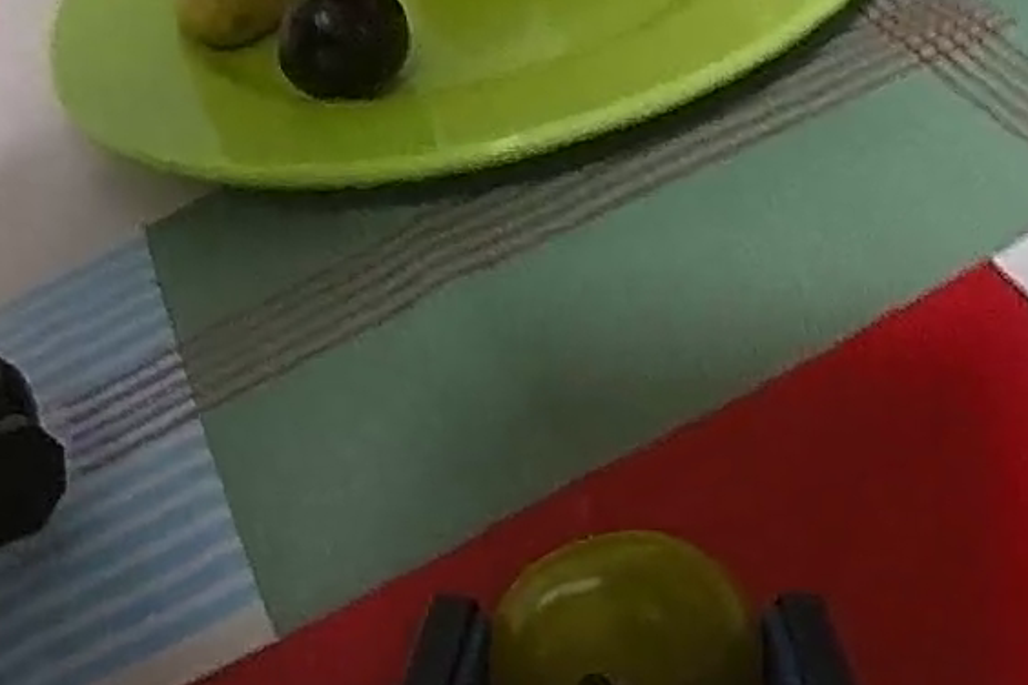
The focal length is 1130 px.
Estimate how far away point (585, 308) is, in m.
0.194
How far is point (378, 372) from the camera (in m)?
0.190
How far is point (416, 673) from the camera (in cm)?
10.4
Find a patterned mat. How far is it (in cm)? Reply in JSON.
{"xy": [974, 531], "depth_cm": 15.5}
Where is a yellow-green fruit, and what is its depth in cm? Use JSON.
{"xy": [627, 653], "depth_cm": 11.0}
